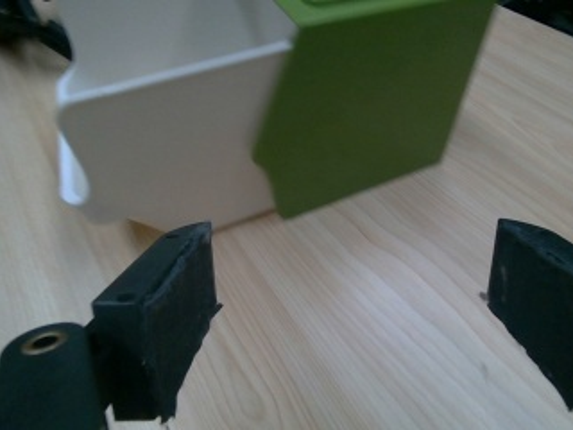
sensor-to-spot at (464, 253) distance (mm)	239
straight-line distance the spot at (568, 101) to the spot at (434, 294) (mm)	258
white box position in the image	(165, 153)
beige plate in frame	no
